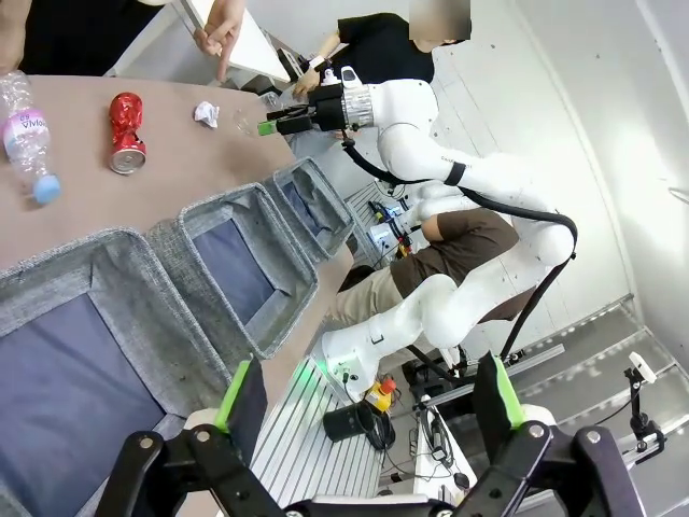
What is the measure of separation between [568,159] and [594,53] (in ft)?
3.716

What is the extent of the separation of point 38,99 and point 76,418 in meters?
0.398

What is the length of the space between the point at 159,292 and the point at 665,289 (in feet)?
11.816

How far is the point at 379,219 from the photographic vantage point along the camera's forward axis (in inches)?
96.22

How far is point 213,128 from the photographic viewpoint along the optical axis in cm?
76.7

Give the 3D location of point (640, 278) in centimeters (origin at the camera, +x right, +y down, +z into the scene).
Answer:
(277.0, 13.6, 298.5)

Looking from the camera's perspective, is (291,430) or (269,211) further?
(291,430)

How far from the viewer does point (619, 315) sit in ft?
10.940

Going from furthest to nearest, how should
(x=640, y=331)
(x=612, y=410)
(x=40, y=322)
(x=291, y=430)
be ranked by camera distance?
(x=640, y=331) → (x=612, y=410) → (x=291, y=430) → (x=40, y=322)

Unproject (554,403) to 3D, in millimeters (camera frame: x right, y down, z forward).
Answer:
(1791, 1206, 2917)

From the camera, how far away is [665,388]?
2.176 m

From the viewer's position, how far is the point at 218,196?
1.758 ft

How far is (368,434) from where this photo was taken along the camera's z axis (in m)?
1.067

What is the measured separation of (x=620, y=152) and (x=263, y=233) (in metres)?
3.207

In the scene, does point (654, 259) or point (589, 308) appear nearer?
point (654, 259)

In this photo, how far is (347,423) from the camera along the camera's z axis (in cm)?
90.3

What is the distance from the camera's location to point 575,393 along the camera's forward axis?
9.407ft

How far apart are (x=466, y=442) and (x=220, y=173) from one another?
326.8cm

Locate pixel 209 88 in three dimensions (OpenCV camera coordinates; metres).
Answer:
(-0.328, -0.414, 0.822)

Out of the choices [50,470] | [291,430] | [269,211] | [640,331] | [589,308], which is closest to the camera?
[50,470]

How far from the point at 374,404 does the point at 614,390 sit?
2661 millimetres

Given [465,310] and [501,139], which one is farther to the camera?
[501,139]

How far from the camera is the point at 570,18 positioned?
92.57 inches
